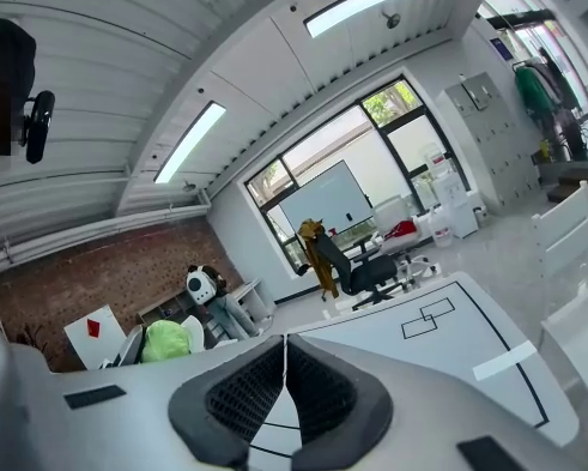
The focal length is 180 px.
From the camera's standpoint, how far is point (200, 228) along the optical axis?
351.4 cm

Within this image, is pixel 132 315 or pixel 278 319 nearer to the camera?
pixel 132 315

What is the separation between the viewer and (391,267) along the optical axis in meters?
1.56

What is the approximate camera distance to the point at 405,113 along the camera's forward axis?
2439 millimetres

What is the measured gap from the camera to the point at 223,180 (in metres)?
3.33

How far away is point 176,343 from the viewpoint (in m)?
0.22

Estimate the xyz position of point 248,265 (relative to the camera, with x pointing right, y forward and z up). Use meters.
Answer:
(-0.961, 3.688, -0.630)

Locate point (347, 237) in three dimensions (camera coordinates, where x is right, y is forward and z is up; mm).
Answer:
(969, 3184, -38)

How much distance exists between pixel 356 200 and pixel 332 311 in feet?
5.08

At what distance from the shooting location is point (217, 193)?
11.761 ft

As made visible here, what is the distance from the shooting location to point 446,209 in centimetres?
205.7

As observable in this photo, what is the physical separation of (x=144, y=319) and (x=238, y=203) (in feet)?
8.47

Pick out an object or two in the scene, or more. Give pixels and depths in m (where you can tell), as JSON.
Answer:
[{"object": "table", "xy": [462, 336]}, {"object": "cabbage", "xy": [165, 338], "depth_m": 0.214}]

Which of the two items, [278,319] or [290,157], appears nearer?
[278,319]

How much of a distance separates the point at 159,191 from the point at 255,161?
173.9 cm

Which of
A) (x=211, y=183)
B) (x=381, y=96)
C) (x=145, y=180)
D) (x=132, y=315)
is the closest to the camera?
(x=132, y=315)

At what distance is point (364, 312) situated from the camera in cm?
65.5

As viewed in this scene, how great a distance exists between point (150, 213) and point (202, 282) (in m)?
1.36
